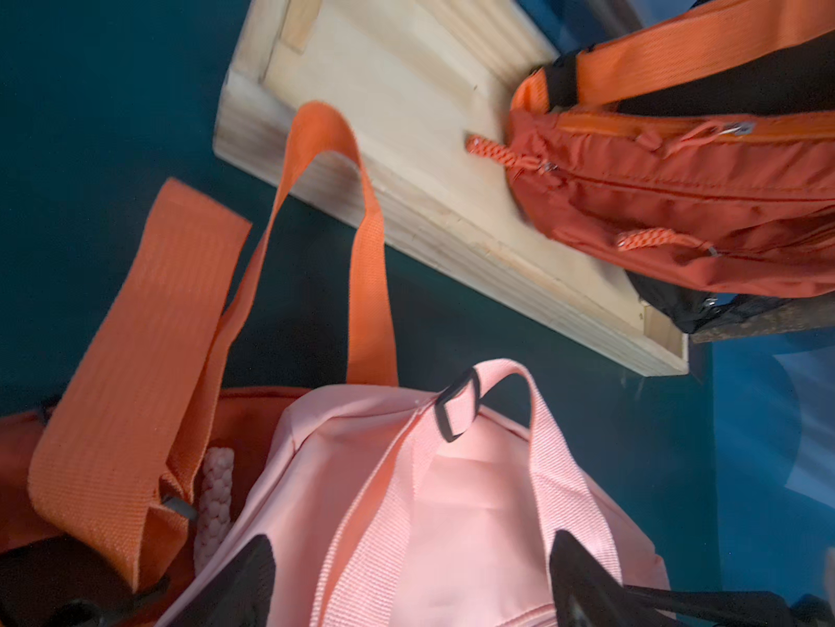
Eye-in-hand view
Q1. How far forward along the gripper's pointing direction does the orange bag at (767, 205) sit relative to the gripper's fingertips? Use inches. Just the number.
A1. 7.8

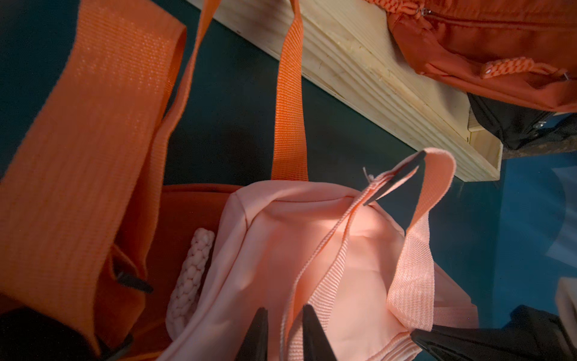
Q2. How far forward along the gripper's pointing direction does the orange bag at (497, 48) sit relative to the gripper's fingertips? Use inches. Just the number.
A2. 7.7

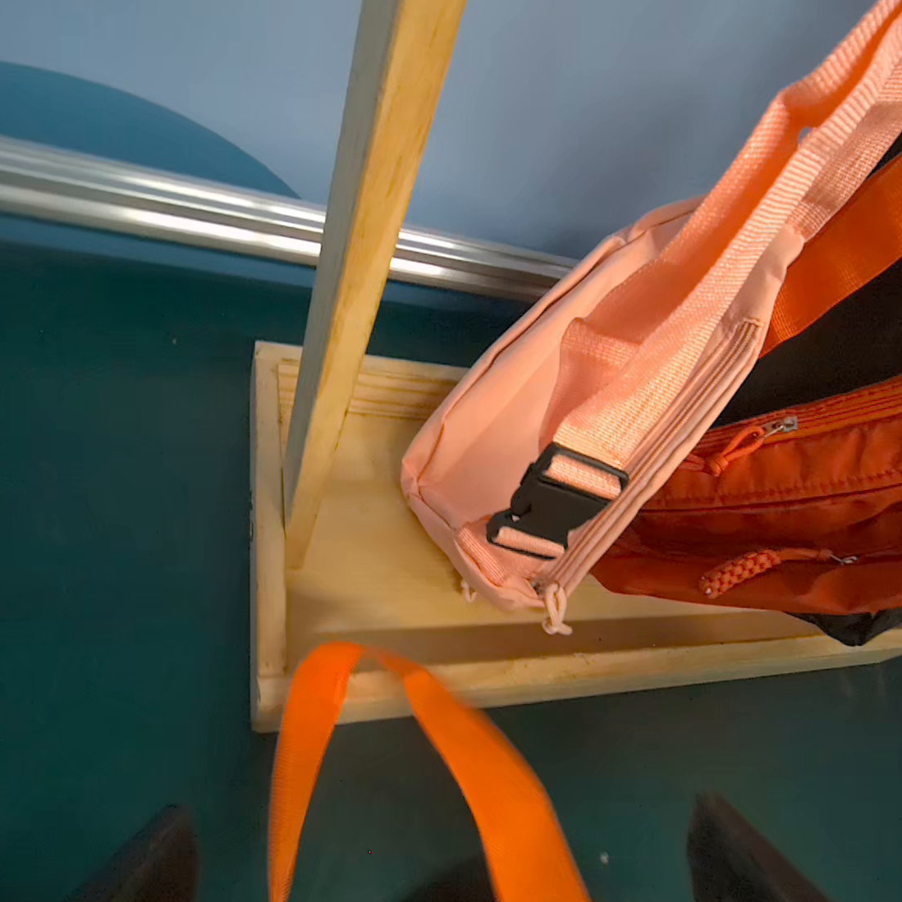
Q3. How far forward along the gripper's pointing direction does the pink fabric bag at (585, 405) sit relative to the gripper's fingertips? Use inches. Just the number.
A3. 6.3

